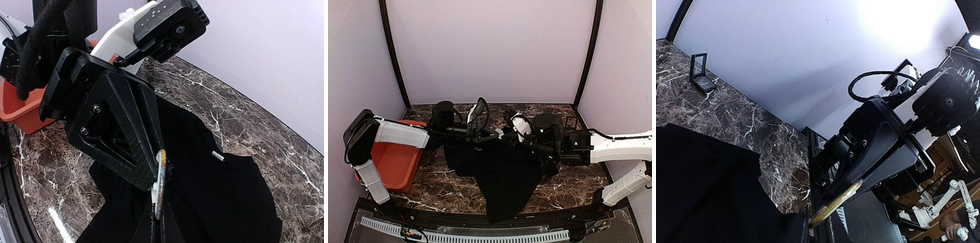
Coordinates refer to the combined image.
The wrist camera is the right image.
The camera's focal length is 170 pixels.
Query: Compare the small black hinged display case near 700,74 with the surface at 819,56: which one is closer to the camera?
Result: The small black hinged display case near 700,74.
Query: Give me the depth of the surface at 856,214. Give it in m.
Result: Approximately 0.507 metres.
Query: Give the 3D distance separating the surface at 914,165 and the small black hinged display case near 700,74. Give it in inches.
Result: Approximately 22.9 inches.
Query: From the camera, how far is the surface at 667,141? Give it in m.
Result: Approximately 0.233 metres.
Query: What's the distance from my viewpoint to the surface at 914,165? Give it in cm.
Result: Approximately 14.6 centimetres.
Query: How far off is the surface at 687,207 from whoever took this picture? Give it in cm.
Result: Approximately 18.5 centimetres.
